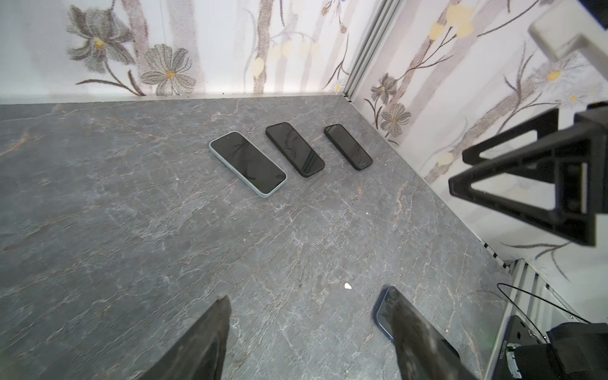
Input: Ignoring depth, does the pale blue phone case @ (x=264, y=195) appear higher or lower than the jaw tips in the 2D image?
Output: higher
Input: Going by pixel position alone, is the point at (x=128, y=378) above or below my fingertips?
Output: below
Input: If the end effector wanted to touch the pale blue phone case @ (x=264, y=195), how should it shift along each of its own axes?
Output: left by 7.9 cm, down by 9.8 cm, forward by 27.8 cm
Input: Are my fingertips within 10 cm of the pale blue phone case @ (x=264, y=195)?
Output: no
